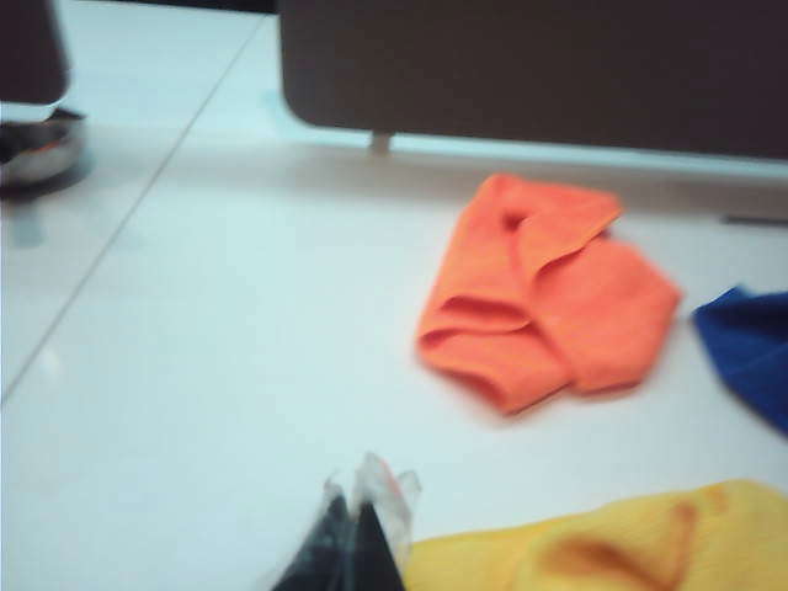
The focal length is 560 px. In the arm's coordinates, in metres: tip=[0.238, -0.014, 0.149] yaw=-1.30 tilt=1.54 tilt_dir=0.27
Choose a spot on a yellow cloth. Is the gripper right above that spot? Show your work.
Yellow cloth: at (616, 549)
Going straight down, the gripper lands: below the image
Offset right in the image ~ 0.093 m
Offset up in the image ~ 0.069 m
Image right, in the arm's axes = (cos(yaw), sin(yaw)) = (cos(-1.30), sin(-1.30)) = (0.267, -0.964)
Image up, in the arm's axes = (-sin(yaw), cos(yaw)) = (0.964, 0.267)
Move = offset right * image right + offset up * image up = 0.093 * (0.267, -0.964) + 0.069 * (0.964, 0.267) = (0.091, -0.071) m
New position = tip + move = (0.238, -0.014) + (0.091, -0.071) = (0.329, -0.085) m
Length of the move = sqrt(0.091**2 + (-0.071)**2) = 0.115 m
Lined up (within 0.02 m)? 0.115 >= 0.02, so no
